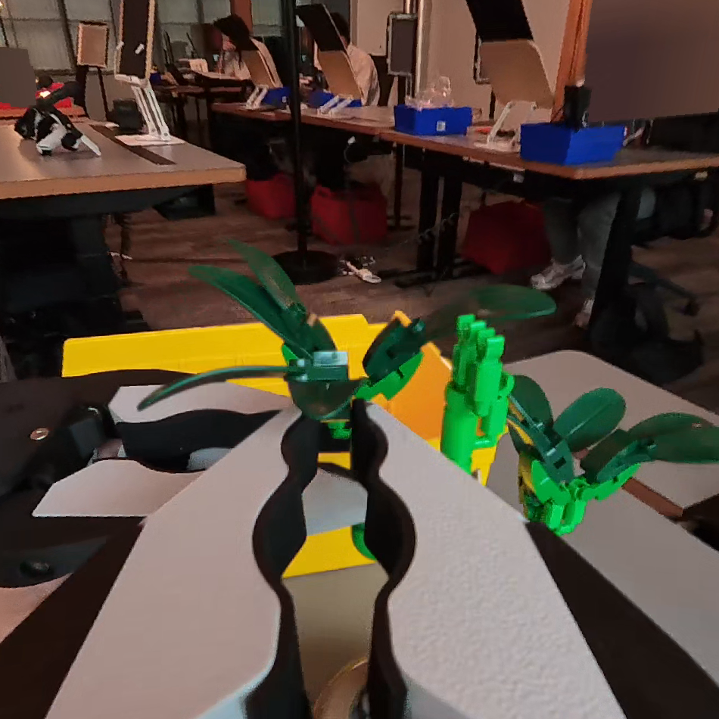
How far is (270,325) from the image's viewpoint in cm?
14.8

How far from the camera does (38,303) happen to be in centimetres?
169.6

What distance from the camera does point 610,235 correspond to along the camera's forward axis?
2.36 metres

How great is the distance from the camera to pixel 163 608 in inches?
2.99

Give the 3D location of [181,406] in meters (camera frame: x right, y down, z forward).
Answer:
(-0.061, 0.017, 0.206)

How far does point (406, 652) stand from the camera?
0.229ft

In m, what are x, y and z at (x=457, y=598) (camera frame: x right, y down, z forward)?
(0.013, 0.032, 0.078)

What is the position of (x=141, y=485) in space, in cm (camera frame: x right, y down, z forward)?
(-6.4, 3.7, 17.2)

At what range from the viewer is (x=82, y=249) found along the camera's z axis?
57.58 inches

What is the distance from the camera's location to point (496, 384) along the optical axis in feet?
0.52

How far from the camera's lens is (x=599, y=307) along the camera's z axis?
244.0 cm

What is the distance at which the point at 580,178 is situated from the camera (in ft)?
7.12

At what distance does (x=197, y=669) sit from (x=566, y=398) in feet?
1.98
